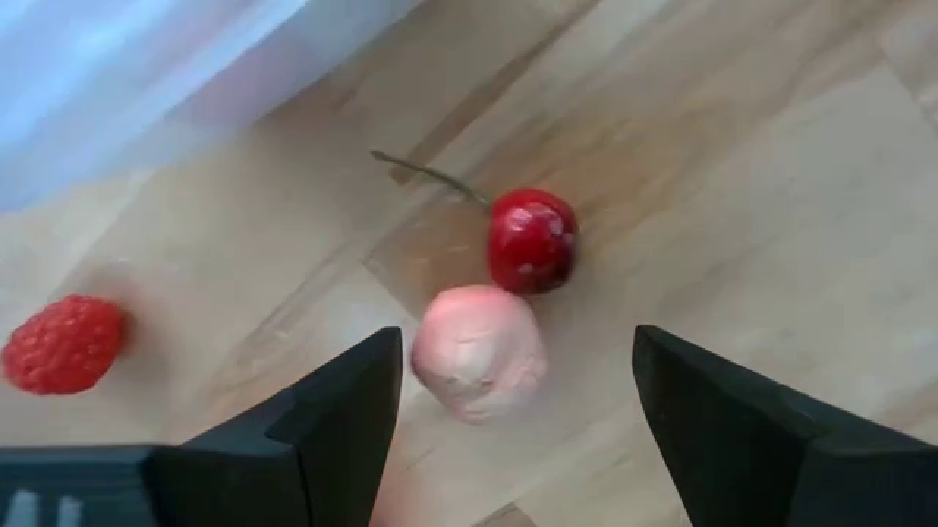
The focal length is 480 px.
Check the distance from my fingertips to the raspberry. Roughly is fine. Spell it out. one hundred seventeen millimetres
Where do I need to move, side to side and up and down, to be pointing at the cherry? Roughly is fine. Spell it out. right by zero millimetres and up by twenty-five millimetres
